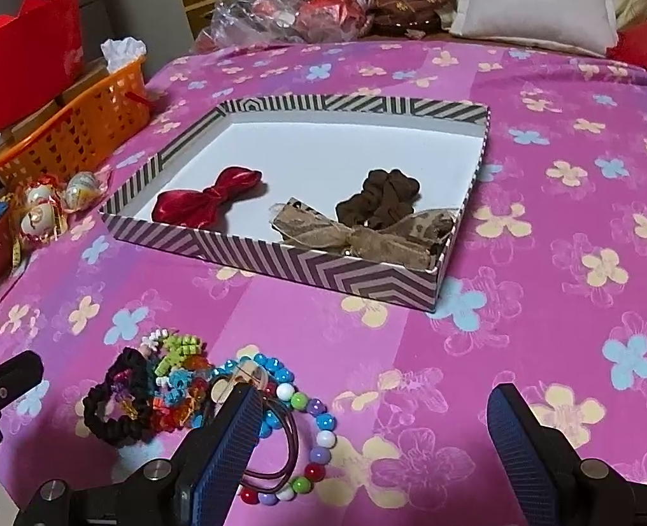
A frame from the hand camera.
sensor-to-spot at column 260, row 6 distance - 34.3 inches
true distance the spot at column 335, row 89 to the spot at column 83, row 445 - 20.2 inches
the spot at column 335, row 89 observed depth - 20.6 inches
the spot at column 372, row 219 camera range - 10.1 inches
sensor-to-spot at column 625, row 209 distance - 10.1 inches
more remote of the spot at column 466, row 450 and the spot at column 83, row 445 - the spot at column 83, row 445
the spot at column 572, row 515 camera distance - 2.1 inches
